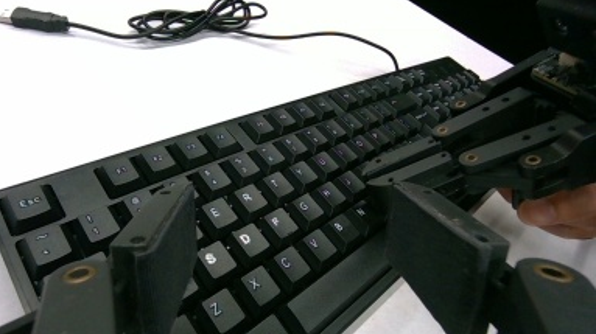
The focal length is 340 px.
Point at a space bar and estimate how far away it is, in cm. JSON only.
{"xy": [313, 309], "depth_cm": 14.3}
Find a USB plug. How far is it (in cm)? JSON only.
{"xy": [22, 17], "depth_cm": 23.5}
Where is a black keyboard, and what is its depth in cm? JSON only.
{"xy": [294, 271], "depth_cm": 15.1}
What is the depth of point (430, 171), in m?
0.17
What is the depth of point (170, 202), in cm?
8.6
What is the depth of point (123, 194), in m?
0.15
